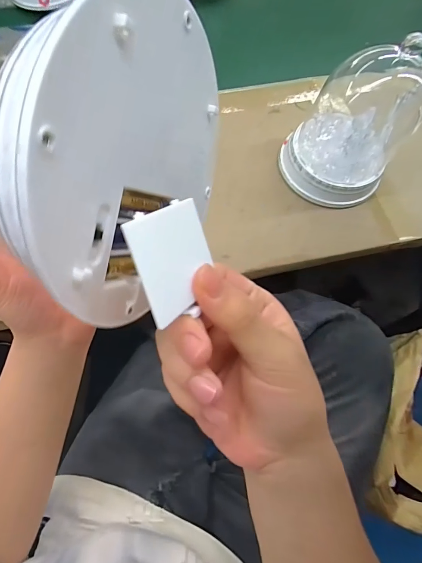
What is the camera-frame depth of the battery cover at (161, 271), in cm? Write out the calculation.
Edge pixels: (155, 210), (194, 317)
True span across the view ≈ 5.3 cm
Apparent span = sqrt((194 - 155)^2 + (317 - 210)^2) = 114 px
Focal length ≈ 340 px
Distance = focal length * true span / apparent span = 340 * 5.3 / 114 = 15.8 cm
